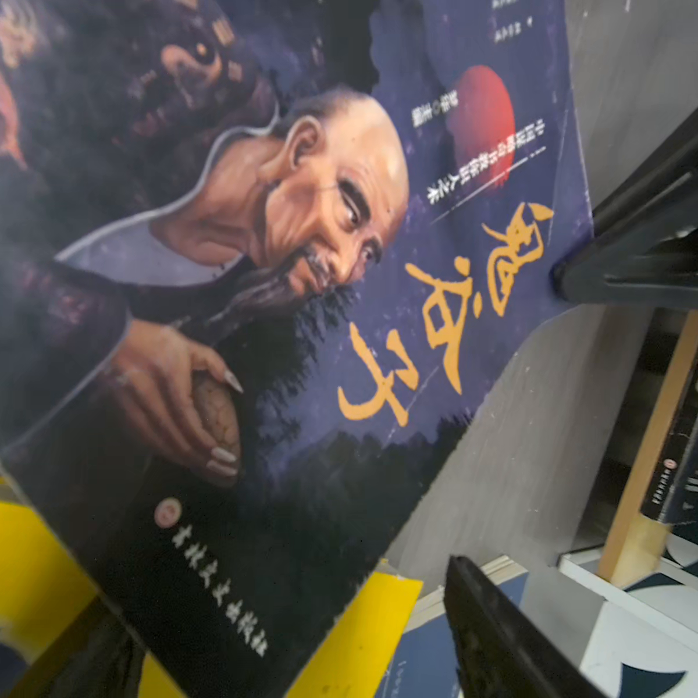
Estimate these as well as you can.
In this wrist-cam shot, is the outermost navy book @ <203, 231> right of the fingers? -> No
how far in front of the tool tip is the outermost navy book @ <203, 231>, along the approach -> About 2.0 cm
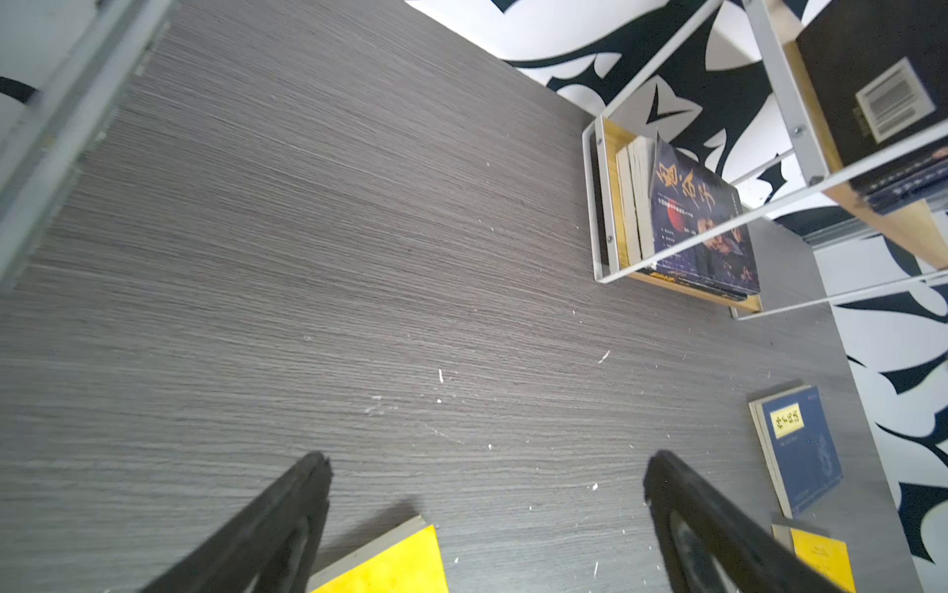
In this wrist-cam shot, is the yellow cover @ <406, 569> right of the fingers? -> No
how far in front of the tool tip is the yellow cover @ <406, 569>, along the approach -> About 4.7 cm
